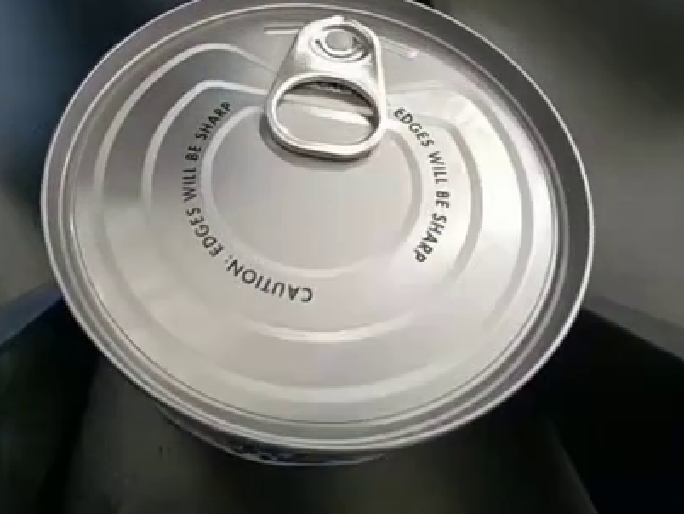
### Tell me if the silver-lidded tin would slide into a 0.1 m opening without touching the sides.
yep

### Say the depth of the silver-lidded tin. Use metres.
Its depth is about 0.082 m.

